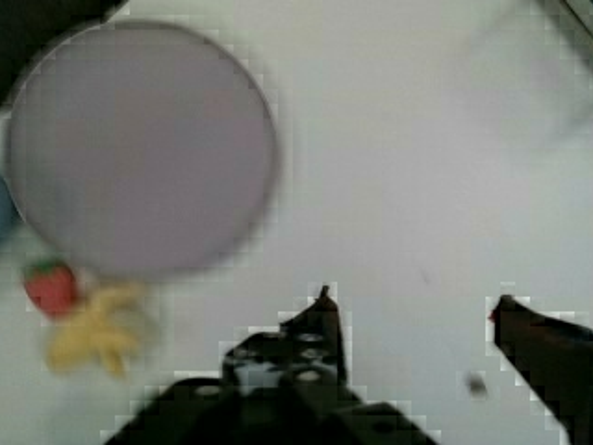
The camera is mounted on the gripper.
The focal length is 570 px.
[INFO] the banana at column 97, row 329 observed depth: 53.2 cm
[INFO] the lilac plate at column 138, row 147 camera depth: 52.0 cm
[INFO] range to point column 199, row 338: 54.5 cm
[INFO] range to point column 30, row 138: 51.7 cm
